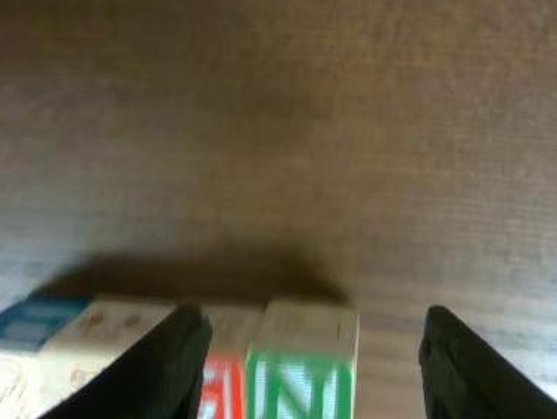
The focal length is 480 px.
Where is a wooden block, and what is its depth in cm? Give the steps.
Pixel: (304, 348)
Endpoints: (249, 359), (355, 365)
Size in pixels = sqrt((355 - 249)**2 + (365 - 359)**2) = 106 px
Real size ~ 2.9 cm
Depth = focal length * real size / size in pixels = 480 * 2.9 / 106 = 13.1 cm
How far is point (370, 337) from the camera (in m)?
0.156
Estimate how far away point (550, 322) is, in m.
0.148
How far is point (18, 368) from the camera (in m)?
0.139
